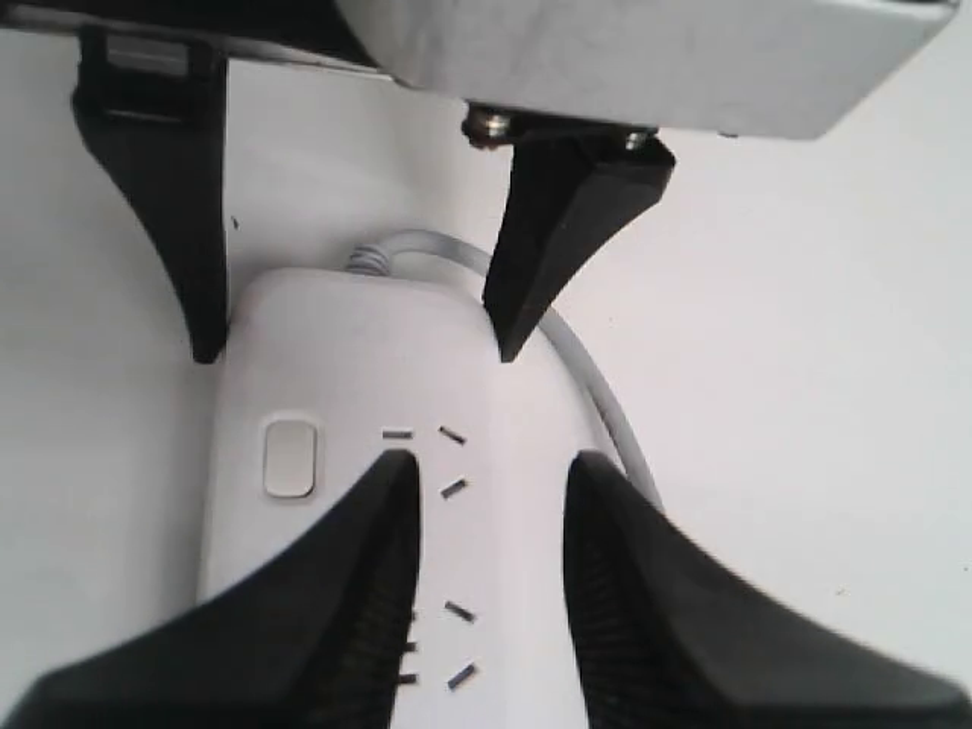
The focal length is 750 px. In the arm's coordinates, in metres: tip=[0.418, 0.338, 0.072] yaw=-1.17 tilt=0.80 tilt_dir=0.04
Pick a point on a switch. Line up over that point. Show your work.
Switch: at (289, 459)
Going straight down, the gripper lands at: (367, 577)
Offset right in the image ≈ -0.026 m
Offset up in the image ≈ 0.023 m
Image right, in the arm's axes = (cos(yaw), sin(yaw)) = (cos(-1.17), sin(-1.17)) = (0.390, -0.921)
Image up, in the arm's axes = (-sin(yaw), cos(yaw)) = (0.921, 0.390)
Move = offset right × image right + offset up × image up = -0.026 × (0.390, -0.921) + 0.023 × (0.921, 0.390) = (0.011, 0.033) m
Target = tip + move = (0.418, 0.338) + (0.011, 0.033) = (0.429, 0.371) m
Length of the move = √(0.011² + 0.033²) = 0.035 m
Lined up already (within 0.02 m)? 0.035 ≥ 0.02, so no
